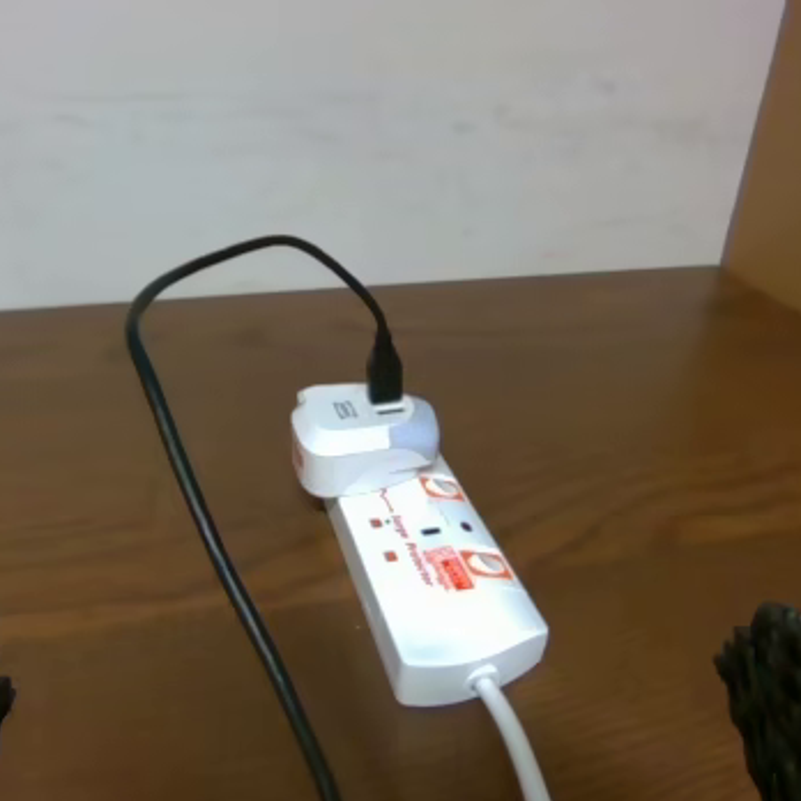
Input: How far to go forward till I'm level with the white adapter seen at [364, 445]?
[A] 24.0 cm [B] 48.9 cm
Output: A
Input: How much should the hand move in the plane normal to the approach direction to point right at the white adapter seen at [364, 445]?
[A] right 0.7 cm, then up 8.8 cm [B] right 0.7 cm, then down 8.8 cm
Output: B
